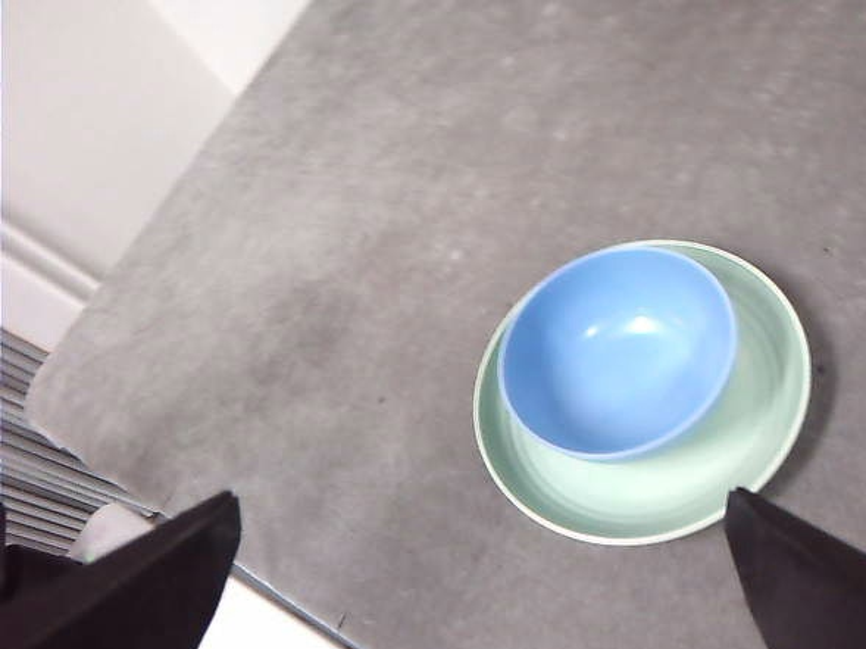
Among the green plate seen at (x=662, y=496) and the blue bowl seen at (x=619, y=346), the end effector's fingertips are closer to the green plate.
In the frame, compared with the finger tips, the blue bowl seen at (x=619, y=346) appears higher.
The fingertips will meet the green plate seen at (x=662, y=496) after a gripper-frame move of 10.1 cm to the right, 13.9 cm down and 21.4 cm forward.
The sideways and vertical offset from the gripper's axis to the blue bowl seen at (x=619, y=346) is 9.0 cm to the right and 8.3 cm down.
